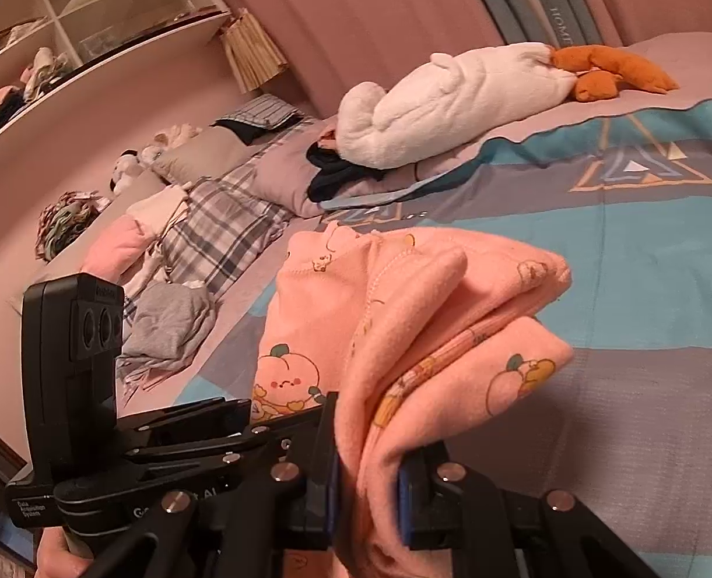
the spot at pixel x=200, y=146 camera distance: 130.5 centimetres
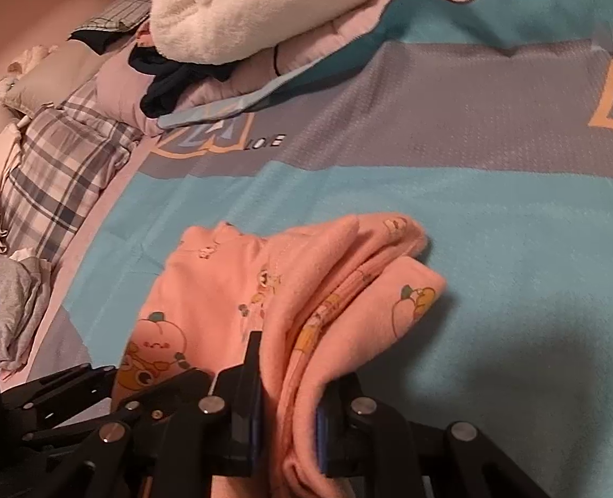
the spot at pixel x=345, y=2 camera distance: 28.1 centimetres
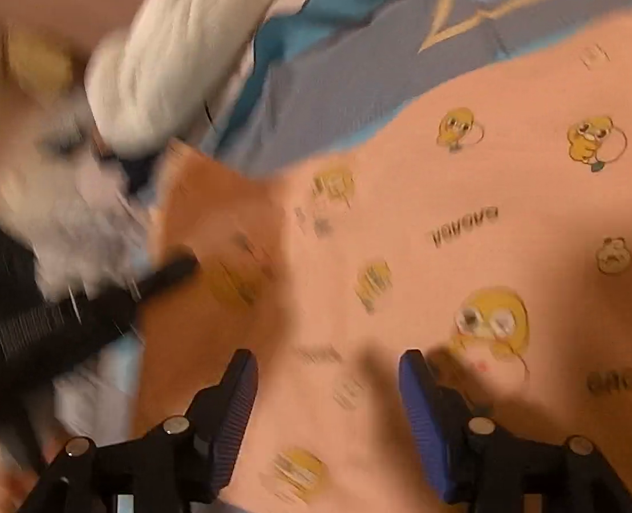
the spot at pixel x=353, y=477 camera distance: 14.3 centimetres
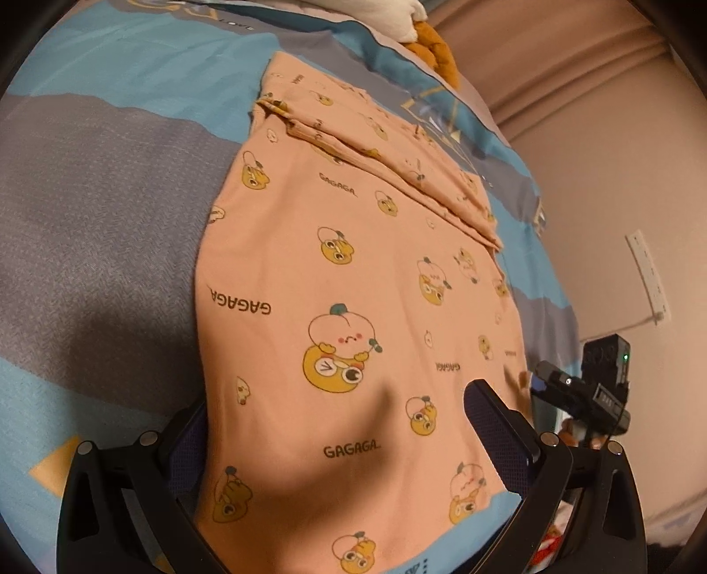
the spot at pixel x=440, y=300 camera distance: 20.9 centimetres
